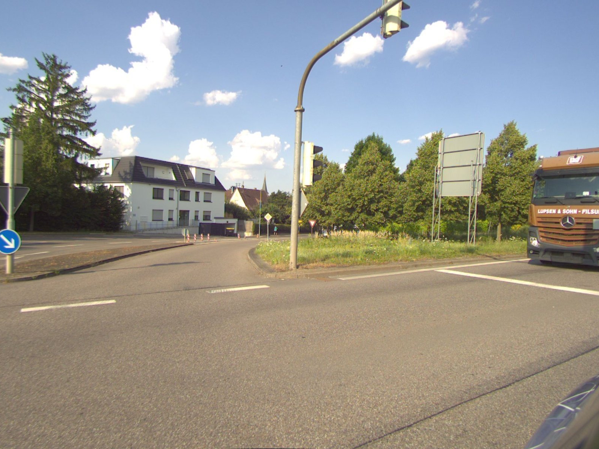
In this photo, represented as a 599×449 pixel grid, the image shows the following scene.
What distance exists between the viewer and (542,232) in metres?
12.7

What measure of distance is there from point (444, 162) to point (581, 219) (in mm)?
7920

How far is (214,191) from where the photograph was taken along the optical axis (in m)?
61.1

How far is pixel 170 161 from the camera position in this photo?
178ft

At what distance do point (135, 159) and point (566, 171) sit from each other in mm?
47622

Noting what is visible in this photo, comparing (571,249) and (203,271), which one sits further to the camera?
(571,249)

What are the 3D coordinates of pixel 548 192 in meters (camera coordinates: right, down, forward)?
(8.70, -1.10, 13.75)

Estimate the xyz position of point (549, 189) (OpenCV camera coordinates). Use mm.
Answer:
(8671, -1188, 13683)

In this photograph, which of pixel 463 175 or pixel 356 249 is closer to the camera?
pixel 356 249

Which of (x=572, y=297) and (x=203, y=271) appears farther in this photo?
(x=203, y=271)

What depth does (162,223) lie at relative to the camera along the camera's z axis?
2016 inches

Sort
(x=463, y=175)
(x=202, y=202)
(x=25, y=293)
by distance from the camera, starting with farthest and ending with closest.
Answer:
(x=202, y=202) → (x=463, y=175) → (x=25, y=293)

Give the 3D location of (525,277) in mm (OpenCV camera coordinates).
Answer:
(5607, 1285, 9772)

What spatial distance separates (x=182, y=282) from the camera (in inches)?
322

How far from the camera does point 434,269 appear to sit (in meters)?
11.1

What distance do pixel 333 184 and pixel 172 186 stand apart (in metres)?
25.1

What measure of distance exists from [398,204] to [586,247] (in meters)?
21.9

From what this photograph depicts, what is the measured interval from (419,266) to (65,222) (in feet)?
121

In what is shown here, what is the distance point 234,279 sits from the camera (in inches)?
349

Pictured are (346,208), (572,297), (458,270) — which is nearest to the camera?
(572,297)

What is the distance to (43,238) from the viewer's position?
1067 inches

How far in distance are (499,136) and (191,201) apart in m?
41.2

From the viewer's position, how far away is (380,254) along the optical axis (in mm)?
12133
